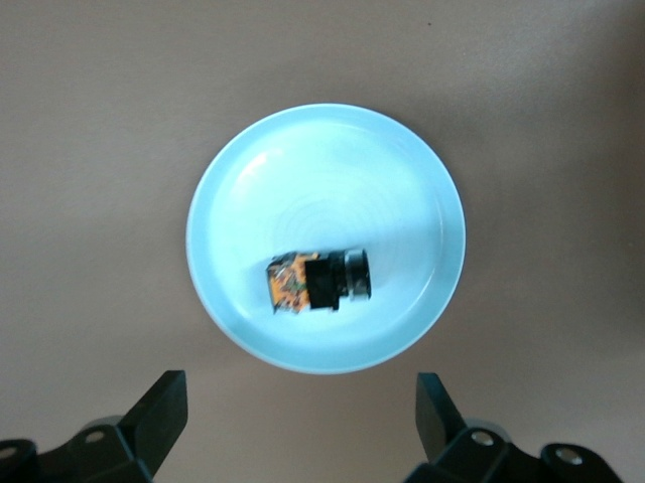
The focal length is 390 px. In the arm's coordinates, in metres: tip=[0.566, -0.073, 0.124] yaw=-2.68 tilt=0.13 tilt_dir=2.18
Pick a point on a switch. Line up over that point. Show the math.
Switch: pixel (318, 282)
Where the gripper would land: (307, 309)
Error right in the image ≈ 0.009 m
Error up in the image ≈ 0.019 m
Image right, in the arm's axes = (cos(yaw), sin(yaw)) = (cos(-2.68), sin(-2.68)) = (-0.895, -0.445)
Image up, in the arm's axes = (-sin(yaw), cos(yaw)) = (0.445, -0.895)
Move = error right × image right + error up × image up = 0.009 × (-0.895, -0.445) + 0.019 × (0.445, -0.895) = (0.000, -0.021) m
Goal = tip + move = (0.566, -0.073) + (0.000, -0.021) = (0.566, -0.094) m
Distance to move = √(0.000² + (-0.021)²) = 0.021 m
Lined up before the move (within 0.02 m)? 0.021 ≥ 0.02, so no
